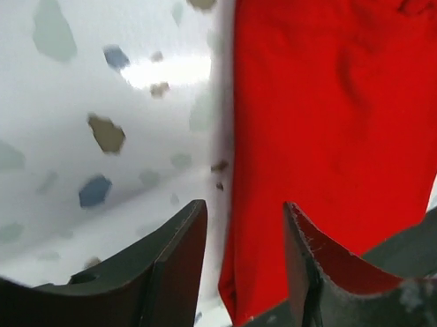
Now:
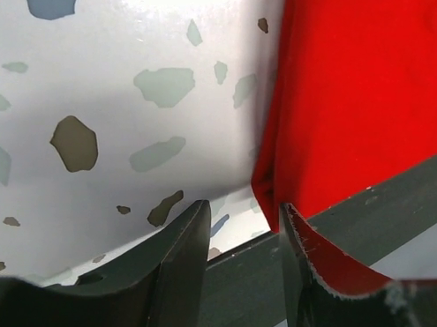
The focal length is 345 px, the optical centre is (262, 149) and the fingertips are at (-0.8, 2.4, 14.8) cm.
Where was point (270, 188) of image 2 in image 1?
[233, 290]
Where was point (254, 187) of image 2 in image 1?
[221, 291]
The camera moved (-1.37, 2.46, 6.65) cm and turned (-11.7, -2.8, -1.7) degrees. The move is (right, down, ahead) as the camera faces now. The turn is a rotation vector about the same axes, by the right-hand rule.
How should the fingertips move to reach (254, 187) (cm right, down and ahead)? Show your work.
In image 1: (221, 291)
Lens distortion: small, but the shift is too small to rely on once the turn is undone
Estimated depth ≈ 15.9 cm
Right of the camera = (x − centre x) × depth ÷ focal length = (254 − 262) × 15.9 ÷ 345 = -0.4 cm
Down from the camera = (y − centre y) × depth ÷ focal length = (187 − 149) × 15.9 ÷ 345 = 1.8 cm
From the fingertips = (right, down, depth) − fingertips = (-0.4, 1.8, 15.9) − (-0.8, 2.4, 14.8) = (0.4, -0.6, 1.1) cm
Would the fingertips close on that exact spot? maybe
